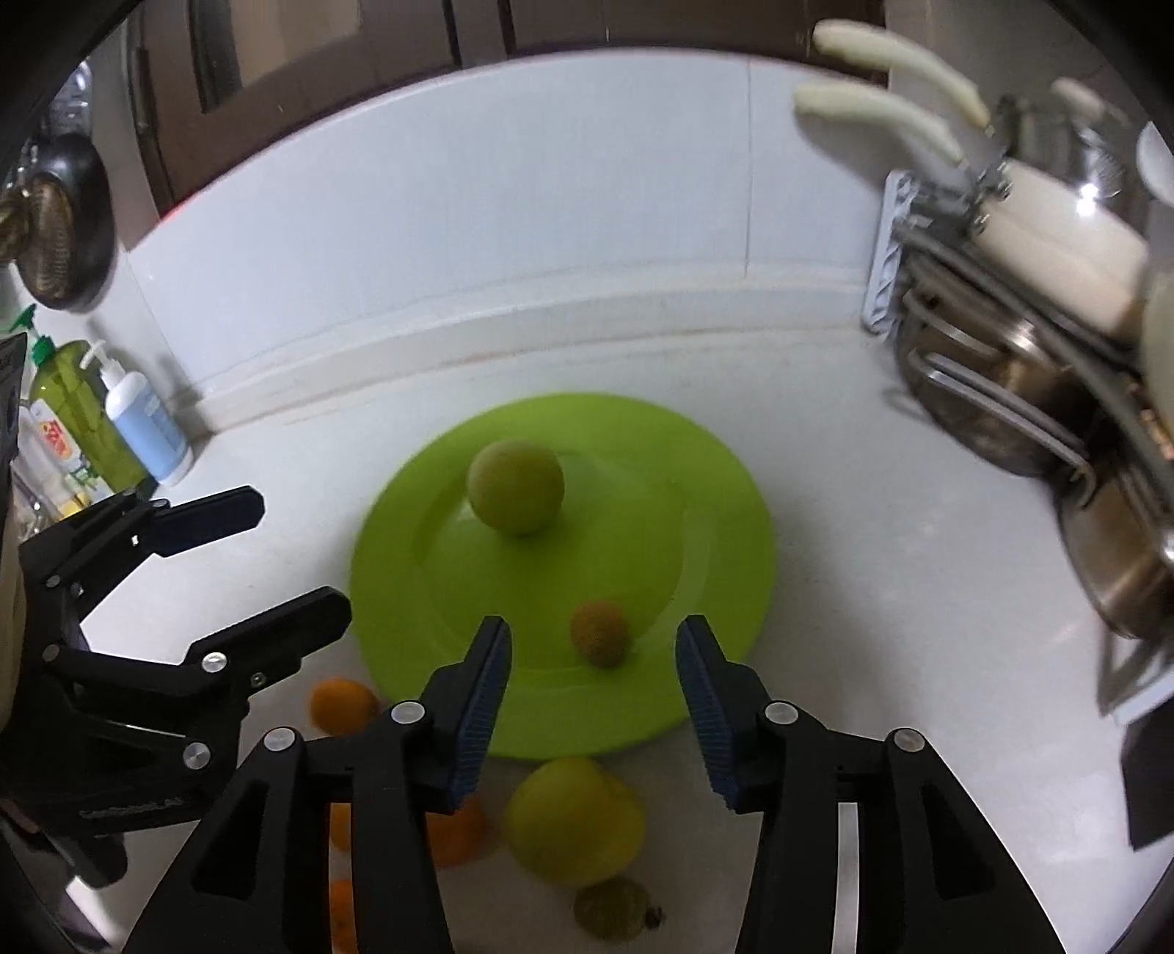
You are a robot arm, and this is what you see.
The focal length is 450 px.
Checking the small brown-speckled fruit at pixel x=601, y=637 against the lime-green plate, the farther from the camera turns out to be the lime-green plate.
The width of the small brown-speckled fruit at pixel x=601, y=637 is 25 mm.
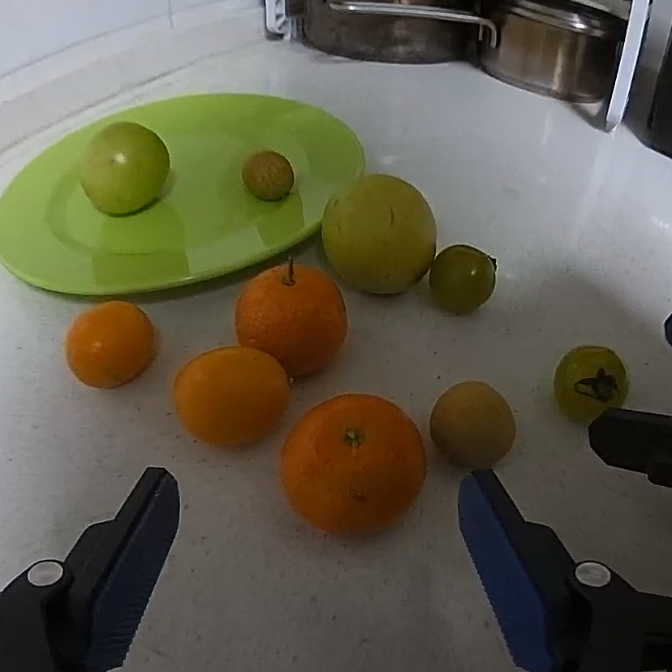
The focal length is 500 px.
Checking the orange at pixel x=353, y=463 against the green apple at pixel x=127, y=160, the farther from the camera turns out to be the green apple.
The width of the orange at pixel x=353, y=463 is 41 mm.
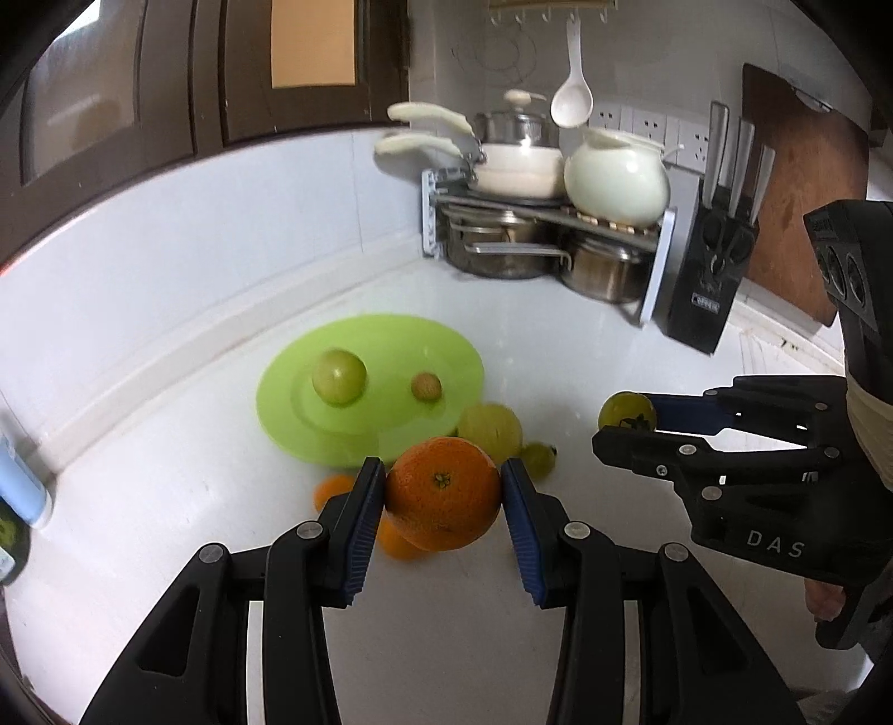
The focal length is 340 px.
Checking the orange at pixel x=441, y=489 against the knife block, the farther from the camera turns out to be the knife block.
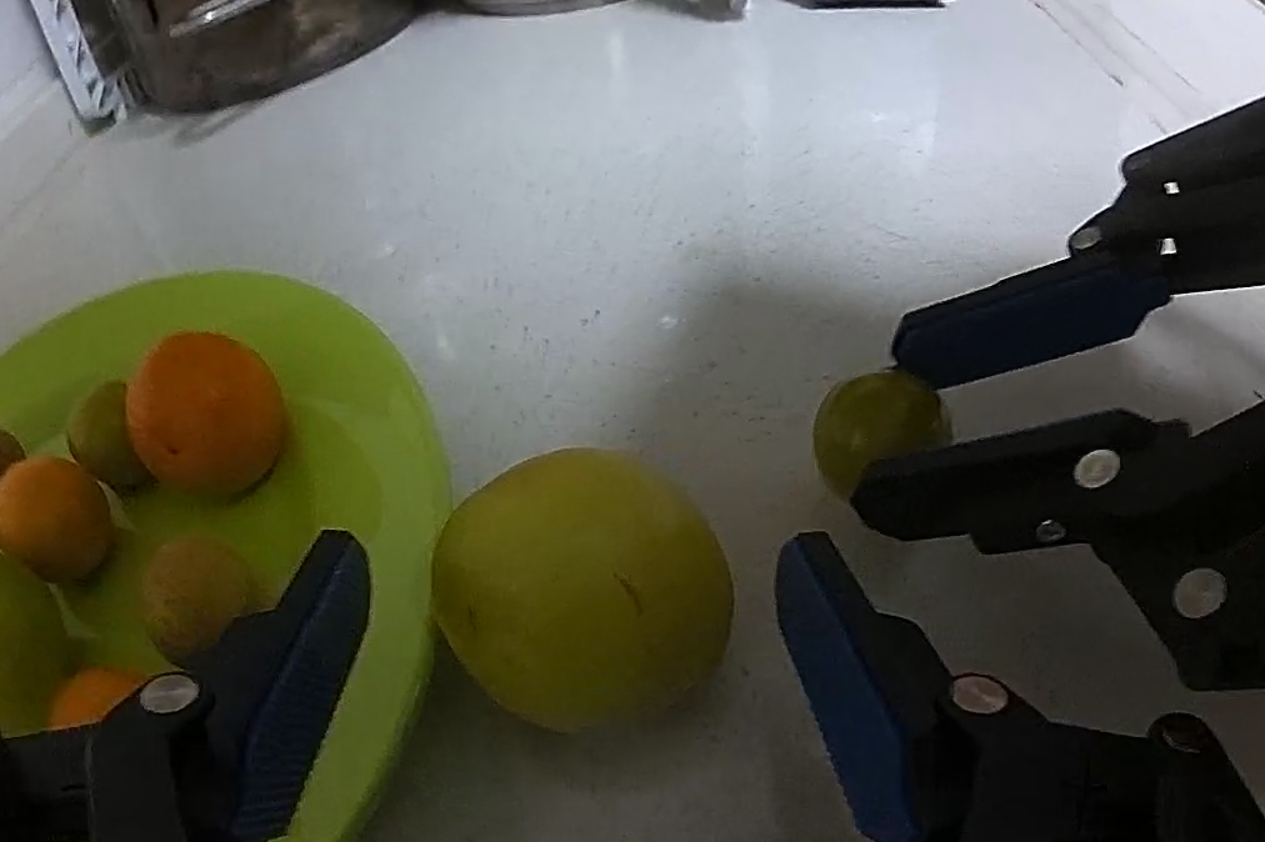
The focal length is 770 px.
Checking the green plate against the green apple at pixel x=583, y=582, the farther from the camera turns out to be the green plate.
